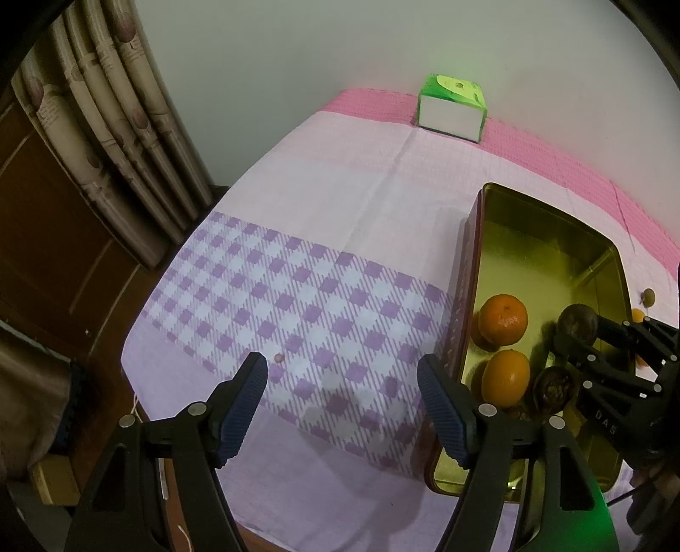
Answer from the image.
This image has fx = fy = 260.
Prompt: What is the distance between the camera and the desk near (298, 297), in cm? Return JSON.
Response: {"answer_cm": 20.5}

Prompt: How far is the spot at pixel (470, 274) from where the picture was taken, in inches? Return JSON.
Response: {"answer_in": 6.2}

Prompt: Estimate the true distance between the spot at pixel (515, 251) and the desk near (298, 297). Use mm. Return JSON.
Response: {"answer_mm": 205}

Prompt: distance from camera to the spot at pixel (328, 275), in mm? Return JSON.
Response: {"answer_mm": 211}

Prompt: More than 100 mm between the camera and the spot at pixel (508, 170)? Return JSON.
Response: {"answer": true}

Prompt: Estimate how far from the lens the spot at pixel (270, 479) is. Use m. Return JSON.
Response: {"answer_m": 0.142}

